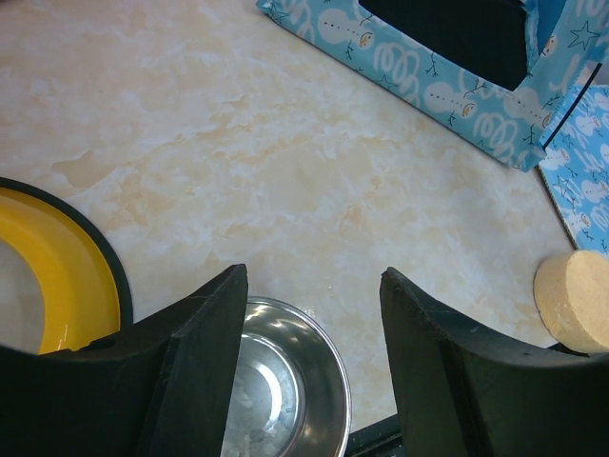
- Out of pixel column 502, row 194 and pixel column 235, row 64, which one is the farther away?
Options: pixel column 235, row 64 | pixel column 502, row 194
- pixel column 502, row 194
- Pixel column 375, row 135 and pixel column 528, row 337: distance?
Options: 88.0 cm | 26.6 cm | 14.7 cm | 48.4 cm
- 26.6 cm
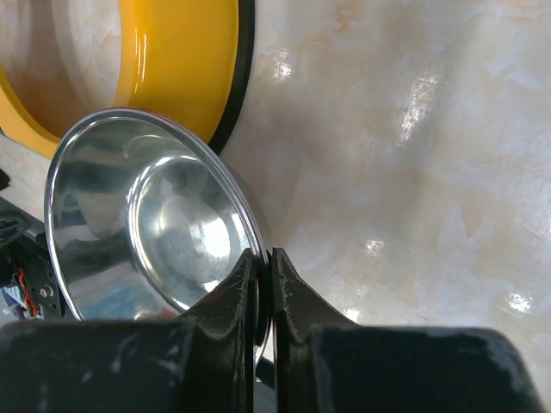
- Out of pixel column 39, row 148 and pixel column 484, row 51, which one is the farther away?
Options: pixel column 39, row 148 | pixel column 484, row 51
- pixel column 39, row 148
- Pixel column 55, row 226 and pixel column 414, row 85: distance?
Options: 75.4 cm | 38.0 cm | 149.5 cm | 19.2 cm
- 19.2 cm
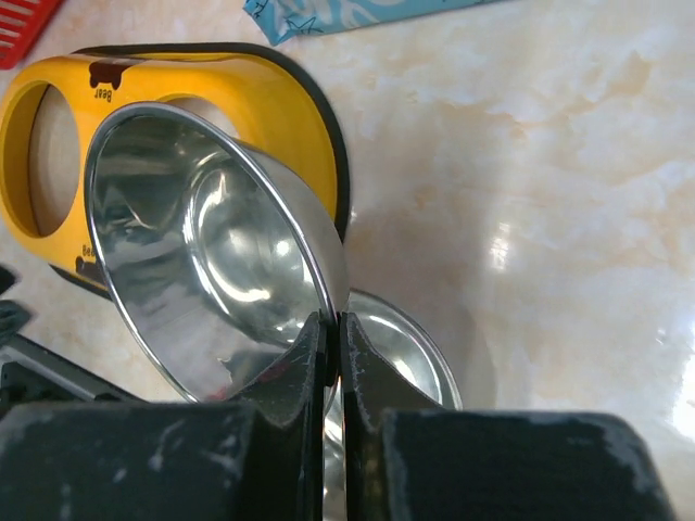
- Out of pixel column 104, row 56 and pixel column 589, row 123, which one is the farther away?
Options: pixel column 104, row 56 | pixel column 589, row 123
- pixel column 104, row 56
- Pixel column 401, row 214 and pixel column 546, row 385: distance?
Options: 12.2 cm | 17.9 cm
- 12.2 cm
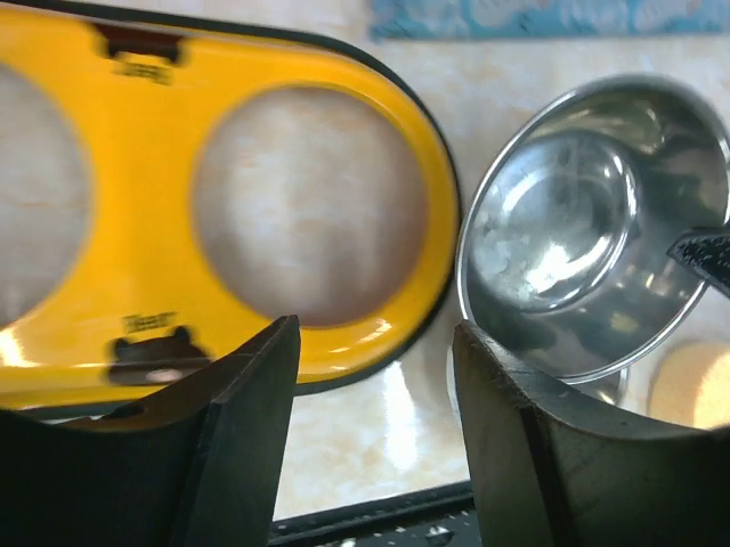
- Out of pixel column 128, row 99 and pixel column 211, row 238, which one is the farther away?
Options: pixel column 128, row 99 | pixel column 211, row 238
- pixel column 211, row 238
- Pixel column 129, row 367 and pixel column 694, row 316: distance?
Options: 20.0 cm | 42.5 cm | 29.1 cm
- 42.5 cm
